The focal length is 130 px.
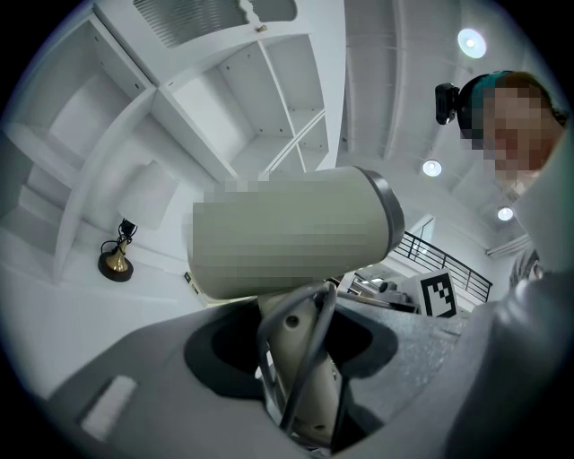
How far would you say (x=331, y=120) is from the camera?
1.11m

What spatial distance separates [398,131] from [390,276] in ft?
16.27

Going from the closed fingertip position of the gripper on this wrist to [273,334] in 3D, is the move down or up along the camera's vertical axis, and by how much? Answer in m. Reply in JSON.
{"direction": "down", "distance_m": 0.019}

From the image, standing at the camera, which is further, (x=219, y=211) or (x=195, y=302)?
(x=195, y=302)

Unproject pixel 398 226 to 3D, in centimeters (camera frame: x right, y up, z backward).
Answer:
(8.0, 0.4, -8.2)

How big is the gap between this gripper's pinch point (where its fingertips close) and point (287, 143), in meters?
0.57

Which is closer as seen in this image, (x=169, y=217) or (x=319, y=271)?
(x=319, y=271)

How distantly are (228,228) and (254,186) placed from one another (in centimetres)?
3.3

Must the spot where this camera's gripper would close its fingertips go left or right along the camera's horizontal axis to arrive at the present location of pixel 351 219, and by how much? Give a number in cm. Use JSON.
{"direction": "right", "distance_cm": 3.1}

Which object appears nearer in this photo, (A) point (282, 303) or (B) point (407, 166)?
(A) point (282, 303)

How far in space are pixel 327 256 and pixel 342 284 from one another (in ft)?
12.94

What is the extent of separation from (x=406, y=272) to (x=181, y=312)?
4833mm

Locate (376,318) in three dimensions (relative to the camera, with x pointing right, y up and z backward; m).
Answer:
(0.049, -0.048, -0.060)

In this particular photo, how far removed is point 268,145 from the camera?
1.755ft

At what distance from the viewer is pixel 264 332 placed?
0.253ft

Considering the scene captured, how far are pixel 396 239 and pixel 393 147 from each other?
5.65 meters

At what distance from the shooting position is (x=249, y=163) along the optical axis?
519mm

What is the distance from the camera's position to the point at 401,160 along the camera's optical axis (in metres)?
3.62

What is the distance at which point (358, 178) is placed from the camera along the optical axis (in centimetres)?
8.6

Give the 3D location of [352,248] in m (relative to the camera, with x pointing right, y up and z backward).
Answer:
(0.041, -0.010, -0.080)

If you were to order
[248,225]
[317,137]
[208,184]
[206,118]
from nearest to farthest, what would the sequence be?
1. [248,225]
2. [206,118]
3. [208,184]
4. [317,137]

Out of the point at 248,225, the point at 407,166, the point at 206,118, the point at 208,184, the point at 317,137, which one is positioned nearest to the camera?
the point at 248,225

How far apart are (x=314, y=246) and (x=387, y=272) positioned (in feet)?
18.50

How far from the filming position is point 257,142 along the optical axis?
0.58 m

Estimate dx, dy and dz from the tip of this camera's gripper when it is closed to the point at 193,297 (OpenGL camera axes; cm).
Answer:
(-43.2, -23.8, -39.1)

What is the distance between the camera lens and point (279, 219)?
0.255ft

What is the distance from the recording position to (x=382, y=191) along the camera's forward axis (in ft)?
0.27
